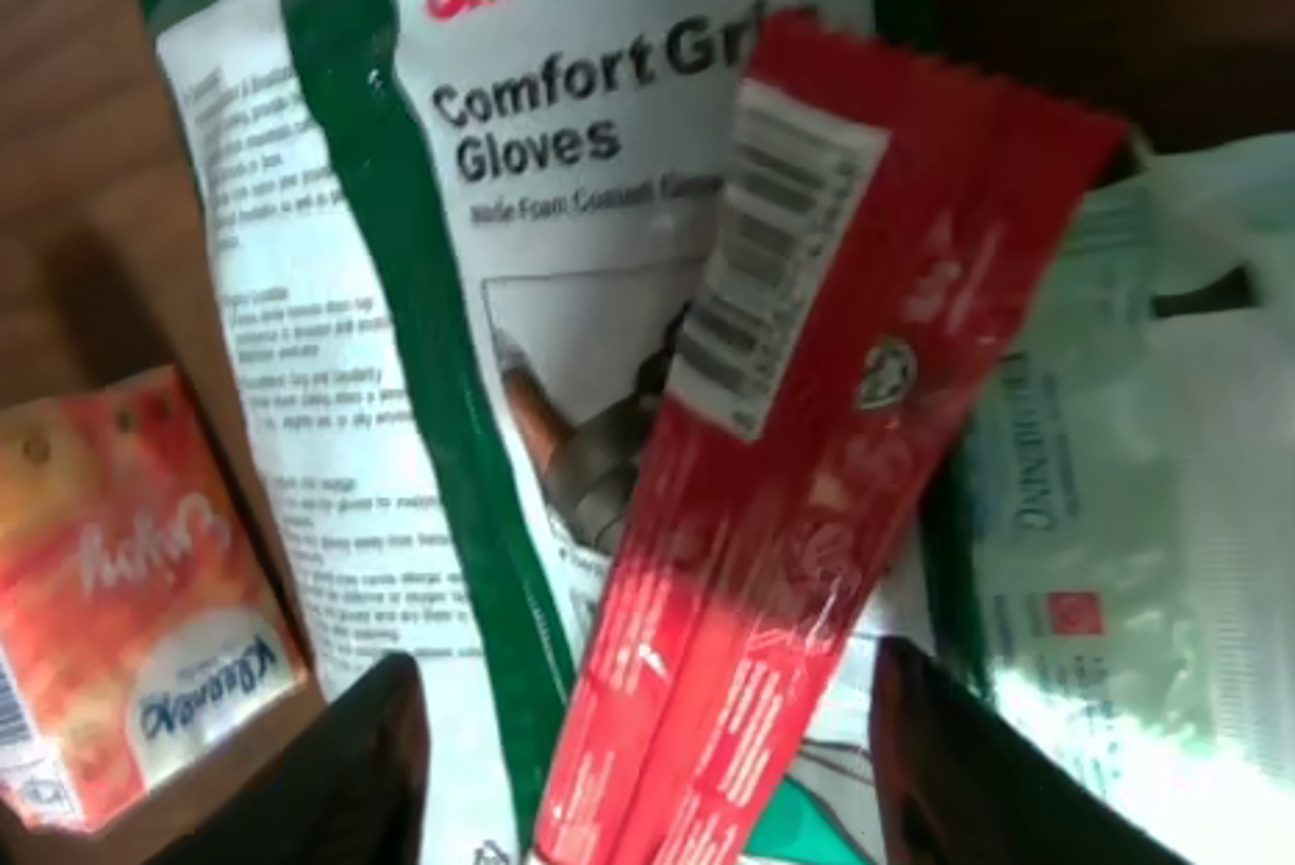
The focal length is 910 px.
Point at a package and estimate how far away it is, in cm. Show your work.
Location: (56, 515)
Endpoints: (11, 409), (170, 776)
Apparent span = sqrt((170 - 11)**2 + (776 - 409)**2) = 400 px
Physical span ~ 7.3 cm
Depth = focal length * physical span / apparent span = 910 * 7.3 / 400 = 16.6 cm
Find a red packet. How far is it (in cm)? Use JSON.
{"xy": [932, 165], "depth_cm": 8.1}
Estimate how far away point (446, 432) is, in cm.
13.7
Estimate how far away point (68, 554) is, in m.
0.159
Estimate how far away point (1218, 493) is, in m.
0.085
